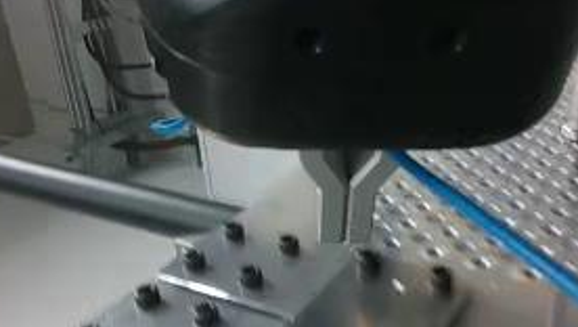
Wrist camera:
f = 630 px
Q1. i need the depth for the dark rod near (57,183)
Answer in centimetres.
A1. It's about 45.8 cm away.

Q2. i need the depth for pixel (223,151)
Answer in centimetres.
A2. About 183.3 cm.

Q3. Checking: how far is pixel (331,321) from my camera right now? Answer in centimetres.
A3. Roughly 22.8 cm from the viewpoint.

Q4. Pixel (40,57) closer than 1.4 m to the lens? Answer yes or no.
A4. no

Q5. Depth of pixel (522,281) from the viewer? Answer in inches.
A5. Maybe 9.8 in.

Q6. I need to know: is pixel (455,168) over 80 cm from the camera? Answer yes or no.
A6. no

